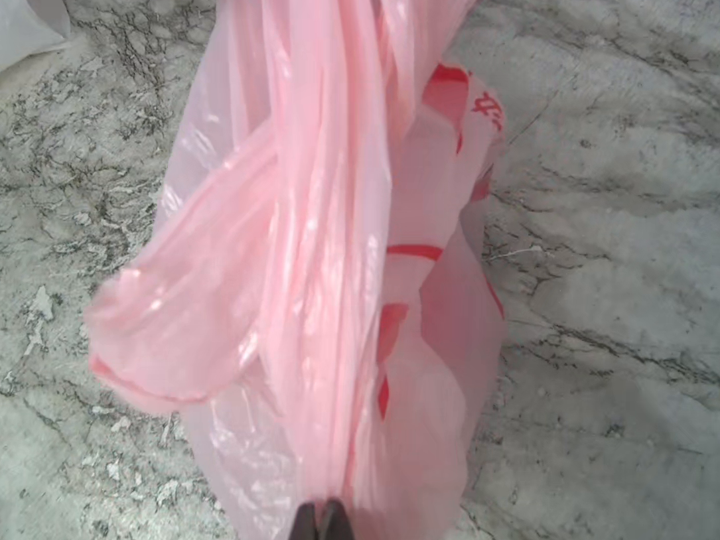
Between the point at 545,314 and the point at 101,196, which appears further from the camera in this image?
the point at 101,196

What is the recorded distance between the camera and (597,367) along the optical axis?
254 mm

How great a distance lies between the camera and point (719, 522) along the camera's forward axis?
0.224m

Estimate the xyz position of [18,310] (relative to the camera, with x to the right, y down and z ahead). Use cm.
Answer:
(-24.1, 2.7, 29.3)

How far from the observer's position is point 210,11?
1.292 ft

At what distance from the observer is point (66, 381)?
271 millimetres

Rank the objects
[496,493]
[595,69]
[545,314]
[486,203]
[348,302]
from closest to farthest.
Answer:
[348,302]
[496,493]
[545,314]
[486,203]
[595,69]

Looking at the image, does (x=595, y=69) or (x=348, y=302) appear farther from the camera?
(x=595, y=69)

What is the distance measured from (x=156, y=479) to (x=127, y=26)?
36.9 centimetres

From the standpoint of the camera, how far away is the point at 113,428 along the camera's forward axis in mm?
258

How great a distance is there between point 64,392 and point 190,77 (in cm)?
24.8

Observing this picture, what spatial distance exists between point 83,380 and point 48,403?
2.6 cm

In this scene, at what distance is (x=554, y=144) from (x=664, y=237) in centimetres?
8.5

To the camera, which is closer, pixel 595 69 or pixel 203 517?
pixel 203 517

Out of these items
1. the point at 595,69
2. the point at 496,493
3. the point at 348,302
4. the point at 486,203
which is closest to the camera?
the point at 348,302

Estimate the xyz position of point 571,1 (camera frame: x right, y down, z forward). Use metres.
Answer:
(0.162, -0.193, 0.363)

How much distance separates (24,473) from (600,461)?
32.7 cm

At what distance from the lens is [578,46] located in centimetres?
34.5

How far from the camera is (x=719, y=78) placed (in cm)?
32.3

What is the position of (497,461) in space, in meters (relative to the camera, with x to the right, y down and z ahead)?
(0.071, 0.094, 0.239)

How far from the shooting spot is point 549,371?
25.5 centimetres

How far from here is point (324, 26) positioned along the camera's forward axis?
0.084 meters
